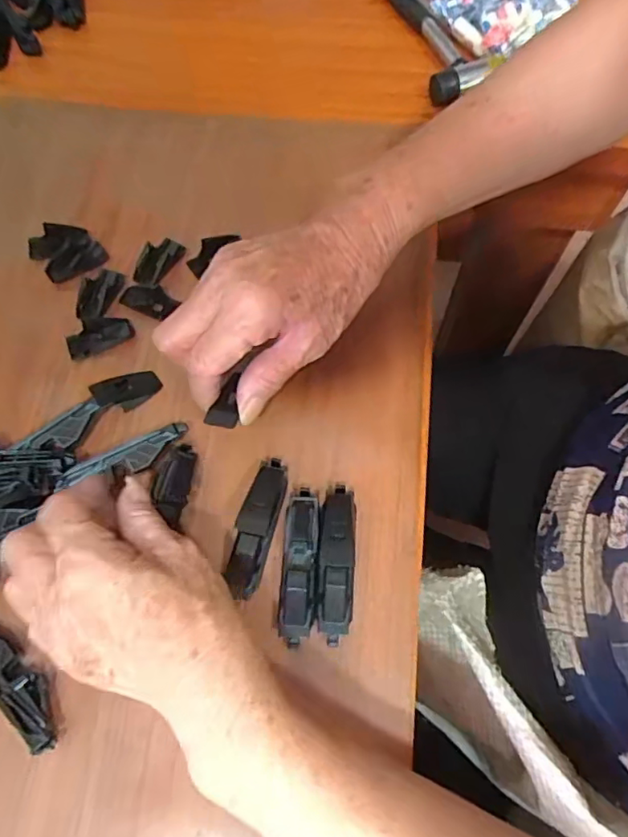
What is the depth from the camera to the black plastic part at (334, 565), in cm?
29.7
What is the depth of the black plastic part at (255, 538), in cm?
30.4
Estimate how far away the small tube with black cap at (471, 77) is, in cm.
44.5
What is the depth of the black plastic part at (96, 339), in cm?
35.9
